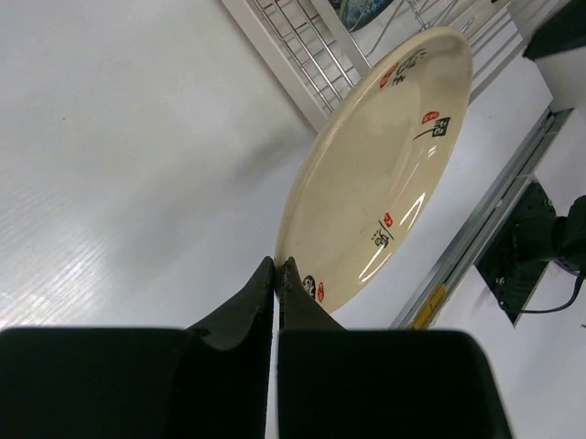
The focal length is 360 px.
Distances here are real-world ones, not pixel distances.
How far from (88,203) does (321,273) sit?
8.48 inches

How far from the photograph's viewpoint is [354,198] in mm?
204

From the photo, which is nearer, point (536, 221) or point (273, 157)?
point (273, 157)

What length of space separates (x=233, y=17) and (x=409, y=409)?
41.2 cm

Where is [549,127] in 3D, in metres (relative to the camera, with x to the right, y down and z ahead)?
(0.444, -0.165, 0.614)

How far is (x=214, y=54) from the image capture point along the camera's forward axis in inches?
14.00

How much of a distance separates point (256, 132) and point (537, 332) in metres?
0.521

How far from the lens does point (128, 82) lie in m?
0.319

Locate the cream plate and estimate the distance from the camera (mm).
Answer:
[385, 175], 214 mm

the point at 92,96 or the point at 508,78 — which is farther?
the point at 508,78

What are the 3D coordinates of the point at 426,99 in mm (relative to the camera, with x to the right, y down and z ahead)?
(71, -66, 189)

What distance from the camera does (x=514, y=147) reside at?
22.14 inches

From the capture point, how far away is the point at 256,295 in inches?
3.91

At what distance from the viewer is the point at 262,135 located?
1.222 feet

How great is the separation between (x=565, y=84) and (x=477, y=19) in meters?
0.245

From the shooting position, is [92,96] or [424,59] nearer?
[424,59]

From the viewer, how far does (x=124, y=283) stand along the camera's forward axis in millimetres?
308

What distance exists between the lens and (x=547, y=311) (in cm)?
55.9
